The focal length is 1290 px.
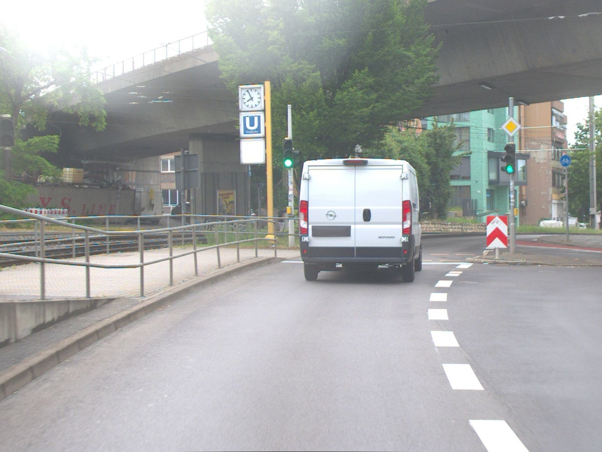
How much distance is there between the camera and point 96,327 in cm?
1379

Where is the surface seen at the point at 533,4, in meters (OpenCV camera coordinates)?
(8.58, -8.11, 47.68)

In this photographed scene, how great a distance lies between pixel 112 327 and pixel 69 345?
1.91m

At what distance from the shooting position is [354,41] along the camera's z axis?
127ft

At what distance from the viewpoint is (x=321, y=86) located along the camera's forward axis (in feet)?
125

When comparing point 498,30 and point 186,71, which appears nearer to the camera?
point 498,30

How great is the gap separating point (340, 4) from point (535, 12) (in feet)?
33.7

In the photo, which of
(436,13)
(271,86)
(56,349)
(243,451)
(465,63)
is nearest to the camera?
(243,451)

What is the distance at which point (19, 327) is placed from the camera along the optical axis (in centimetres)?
1189

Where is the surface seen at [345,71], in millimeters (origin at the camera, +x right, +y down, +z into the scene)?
(1430, -4974, 41788)

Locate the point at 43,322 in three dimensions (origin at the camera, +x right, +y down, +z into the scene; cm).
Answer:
(-257, 95, 1281)

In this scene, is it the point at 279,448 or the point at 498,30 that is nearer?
the point at 279,448

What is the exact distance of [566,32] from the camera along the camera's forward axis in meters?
47.7

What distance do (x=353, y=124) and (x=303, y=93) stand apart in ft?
7.78

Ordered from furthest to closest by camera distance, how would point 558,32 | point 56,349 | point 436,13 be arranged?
point 558,32
point 436,13
point 56,349

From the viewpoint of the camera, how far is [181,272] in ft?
77.3

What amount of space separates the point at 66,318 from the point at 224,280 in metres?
8.97

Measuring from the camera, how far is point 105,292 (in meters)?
18.5

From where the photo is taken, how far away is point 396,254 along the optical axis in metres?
22.3

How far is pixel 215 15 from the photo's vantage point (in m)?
40.9

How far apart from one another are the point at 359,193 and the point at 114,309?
7.36 m

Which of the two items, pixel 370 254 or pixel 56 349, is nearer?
pixel 56 349

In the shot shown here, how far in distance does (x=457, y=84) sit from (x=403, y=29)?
571 inches
